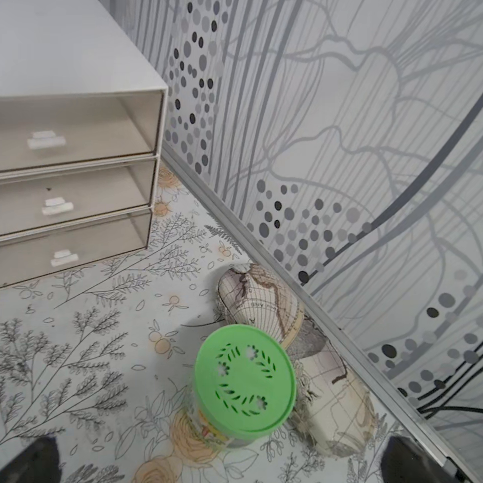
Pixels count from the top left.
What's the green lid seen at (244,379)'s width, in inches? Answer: To grasp the green lid seen at (244,379), the gripper must open about 3 in.
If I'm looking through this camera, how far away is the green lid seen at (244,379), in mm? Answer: The green lid seen at (244,379) appears at a camera distance of 217 mm.
